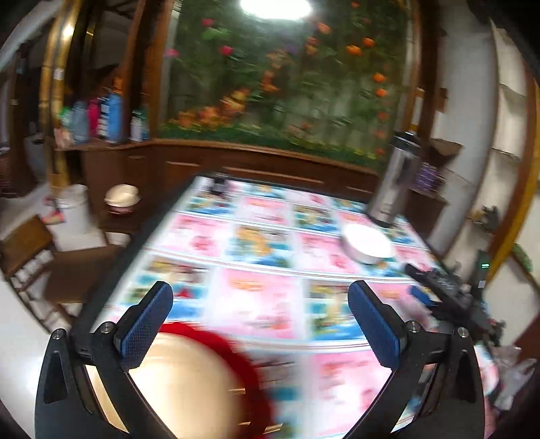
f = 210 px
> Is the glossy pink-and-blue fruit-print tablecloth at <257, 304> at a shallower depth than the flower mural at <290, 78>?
Yes
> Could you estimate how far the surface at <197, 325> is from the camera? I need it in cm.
About 25.7 centimeters
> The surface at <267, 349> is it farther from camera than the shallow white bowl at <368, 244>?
No
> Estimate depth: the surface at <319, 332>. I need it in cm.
About 27.0 centimeters
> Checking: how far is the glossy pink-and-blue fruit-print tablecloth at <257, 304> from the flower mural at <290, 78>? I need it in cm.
About 130.4 centimeters
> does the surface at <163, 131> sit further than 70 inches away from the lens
No
